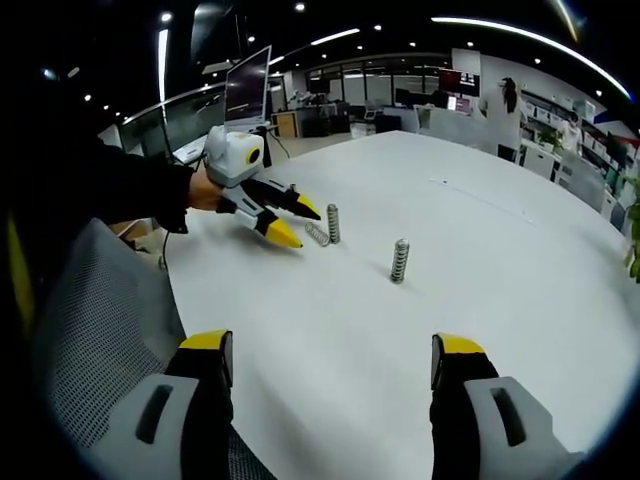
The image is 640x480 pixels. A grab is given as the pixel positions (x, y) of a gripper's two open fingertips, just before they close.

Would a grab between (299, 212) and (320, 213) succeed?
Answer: No

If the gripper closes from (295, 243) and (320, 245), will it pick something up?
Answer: No

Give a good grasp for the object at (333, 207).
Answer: [[320, 224], [346, 225]]

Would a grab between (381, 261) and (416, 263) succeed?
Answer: Yes

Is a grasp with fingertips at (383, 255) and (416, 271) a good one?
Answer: Yes

